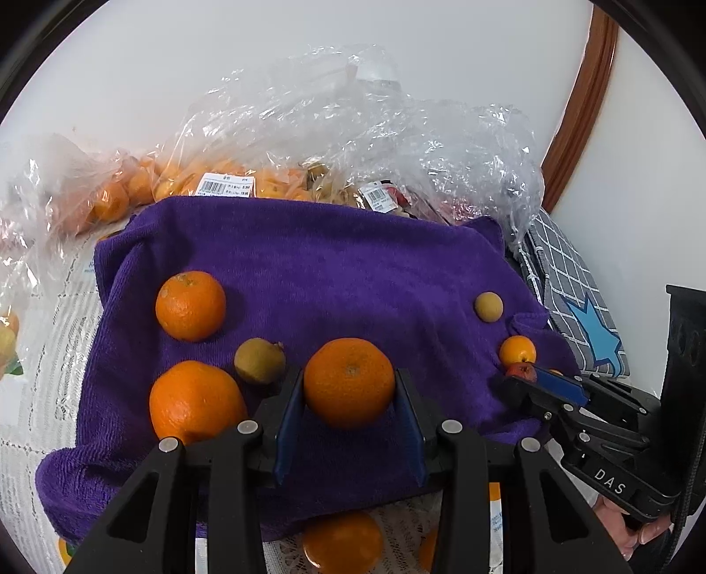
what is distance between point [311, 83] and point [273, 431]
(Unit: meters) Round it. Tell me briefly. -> In the real scene, point [311, 83] and point [273, 431] are separated by 0.31 meters, point to point.
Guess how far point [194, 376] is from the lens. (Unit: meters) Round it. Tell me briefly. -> The z-distance from the camera to point [194, 376] is 0.09 meters.
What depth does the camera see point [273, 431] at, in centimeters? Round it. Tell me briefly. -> From where the picture was taken, point [273, 431] is about 7 centimeters away.
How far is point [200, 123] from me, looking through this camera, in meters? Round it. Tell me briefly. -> The estimated depth of point [200, 123] from the camera is 0.21 meters.
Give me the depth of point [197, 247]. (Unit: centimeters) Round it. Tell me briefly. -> Point [197, 247] lies at roughly 18 centimeters from the camera.
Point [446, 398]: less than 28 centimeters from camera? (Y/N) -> Y.
